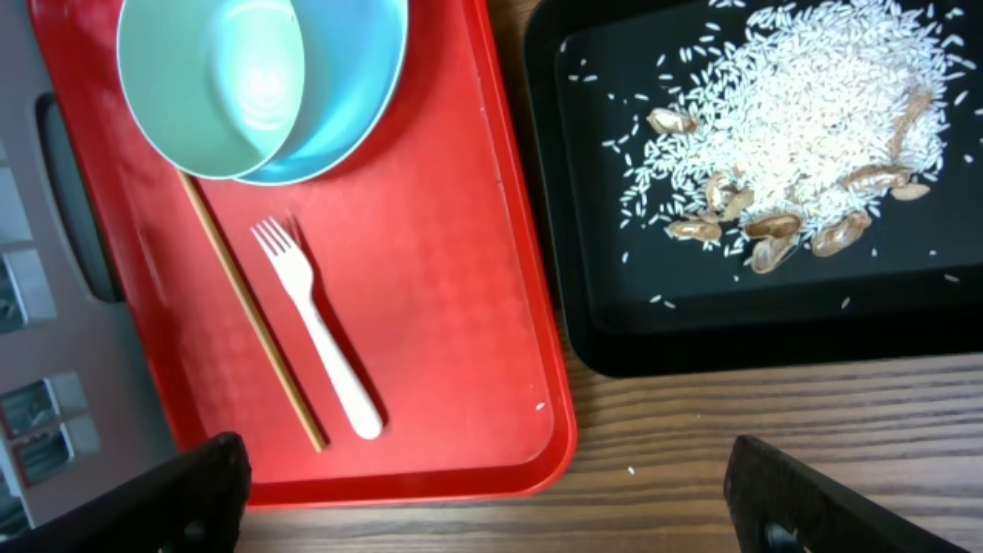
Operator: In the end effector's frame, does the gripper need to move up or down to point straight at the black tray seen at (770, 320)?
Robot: down
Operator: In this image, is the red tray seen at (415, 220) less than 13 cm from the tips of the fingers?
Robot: No
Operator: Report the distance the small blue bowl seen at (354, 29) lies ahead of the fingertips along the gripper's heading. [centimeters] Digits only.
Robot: 24.2
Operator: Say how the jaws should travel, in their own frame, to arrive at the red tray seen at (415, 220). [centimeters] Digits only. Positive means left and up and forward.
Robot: [+4.5, -2.5, +21.8]
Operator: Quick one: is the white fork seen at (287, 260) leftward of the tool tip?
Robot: Yes
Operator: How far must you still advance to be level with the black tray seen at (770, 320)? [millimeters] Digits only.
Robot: 158
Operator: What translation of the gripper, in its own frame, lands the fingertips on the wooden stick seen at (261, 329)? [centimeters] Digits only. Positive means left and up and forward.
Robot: [+15.8, -10.6, +22.5]
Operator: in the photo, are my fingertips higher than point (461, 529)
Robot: Yes
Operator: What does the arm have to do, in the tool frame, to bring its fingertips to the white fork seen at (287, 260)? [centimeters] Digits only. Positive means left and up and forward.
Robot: [+13.1, -5.5, +22.7]
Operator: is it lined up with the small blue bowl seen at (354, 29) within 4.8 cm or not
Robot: No
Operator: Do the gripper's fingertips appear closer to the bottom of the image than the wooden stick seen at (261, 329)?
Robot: Yes
